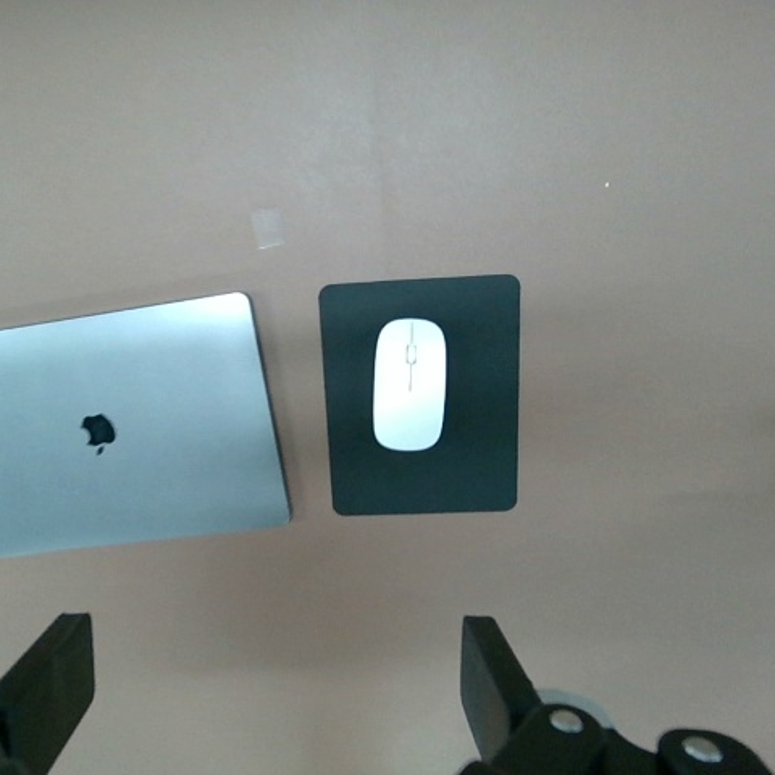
range to the mouse - 510 millimetres
side shift to align with the mouse - right by 86 millimetres
Image vertical correction to aim the fingers at the mouse - up
